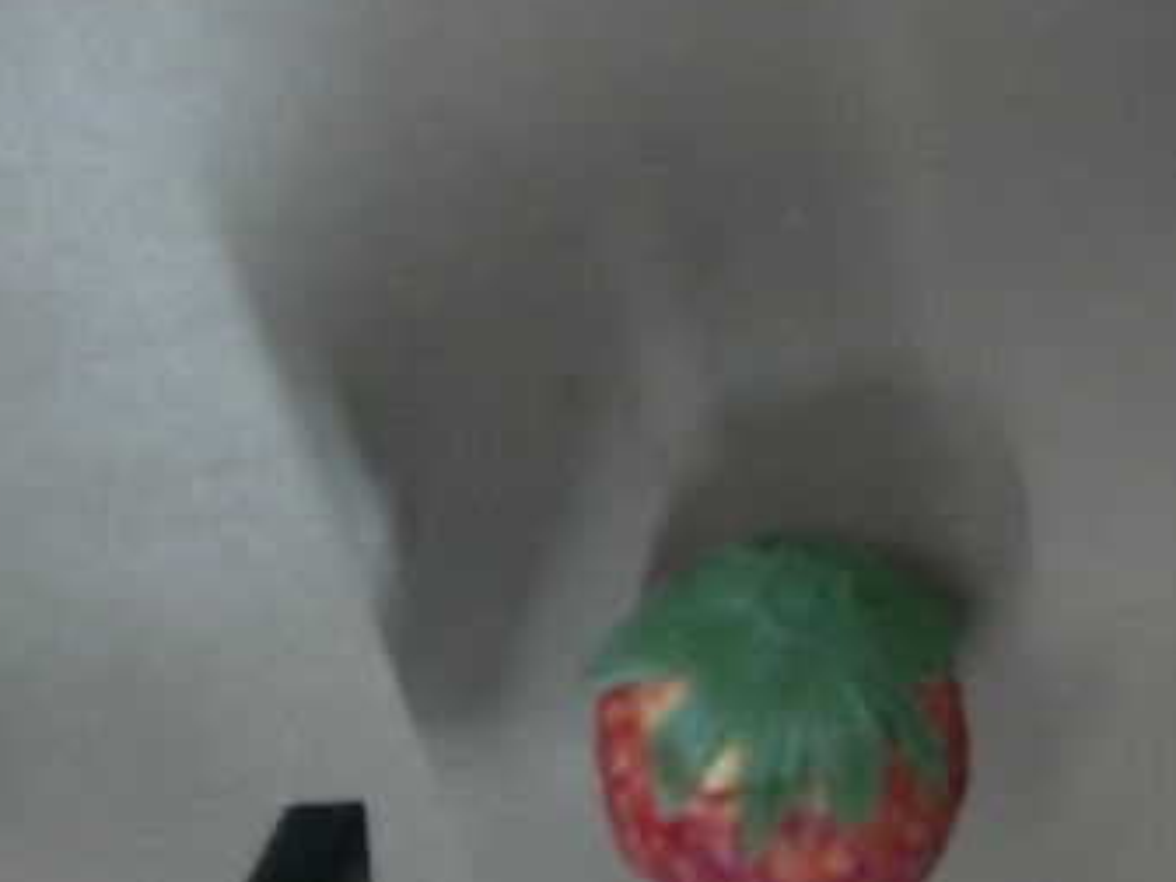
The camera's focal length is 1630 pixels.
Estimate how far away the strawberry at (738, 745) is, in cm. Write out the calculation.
Actual size ≈ 2.9 cm
Edge pixels: (598, 766), (962, 714)
Apparent size = sqrt((962 - 598)^2 + (766 - 714)^2) = 368 px
Depth = focal length * actual size / apparent size = 1630 * 2.9 / 368 = 12.8 cm
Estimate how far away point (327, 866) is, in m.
0.135
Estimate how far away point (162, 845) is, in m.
0.163
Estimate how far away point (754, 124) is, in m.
0.125
